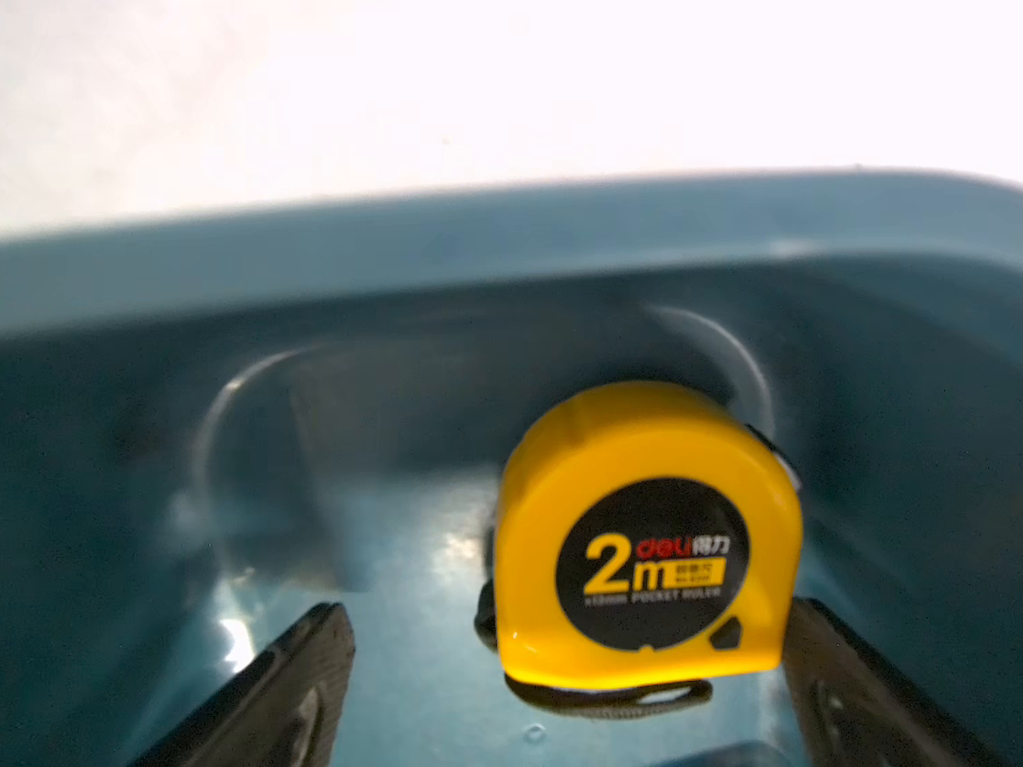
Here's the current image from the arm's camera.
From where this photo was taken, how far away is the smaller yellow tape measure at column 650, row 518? ~8.0 centimeters
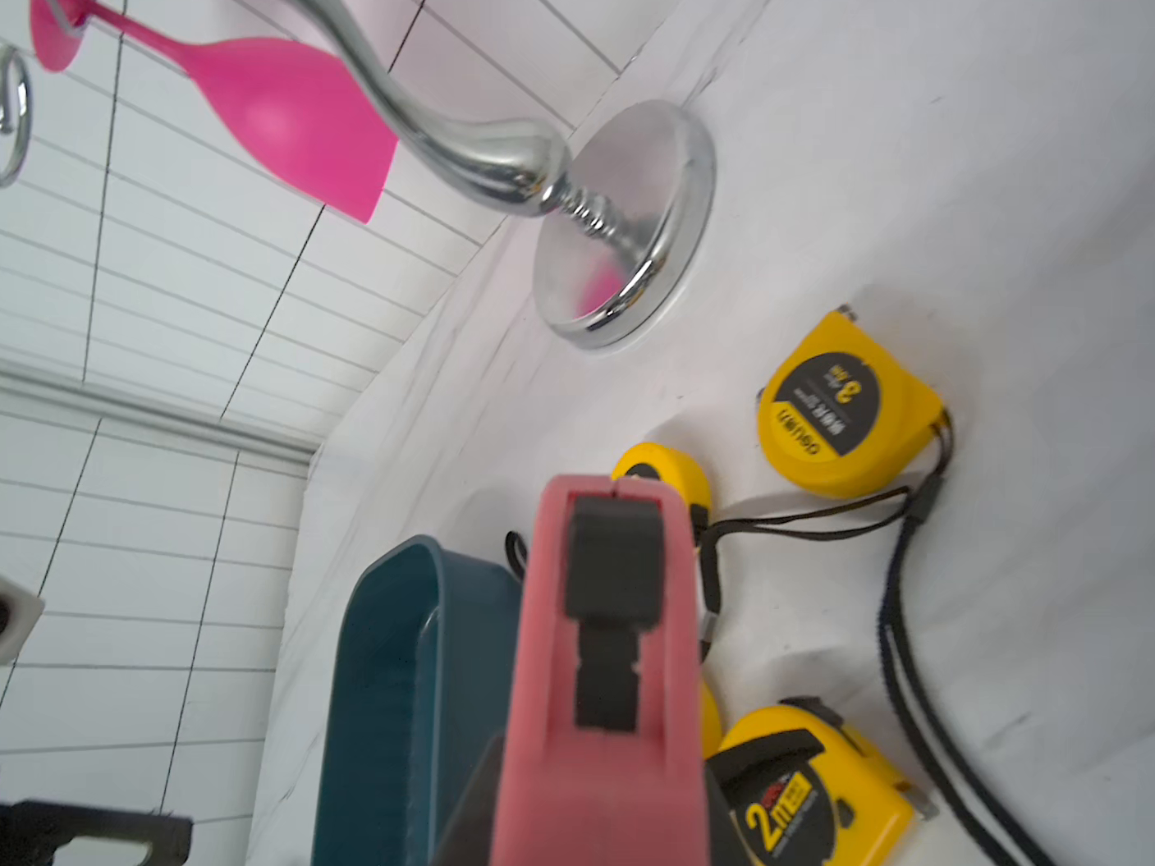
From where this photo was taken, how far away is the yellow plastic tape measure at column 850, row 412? ~19.1 centimeters
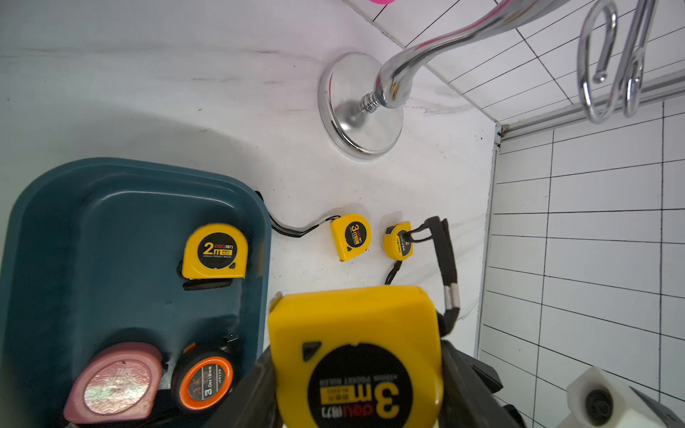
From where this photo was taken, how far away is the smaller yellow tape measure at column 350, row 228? ~34.3 centimeters
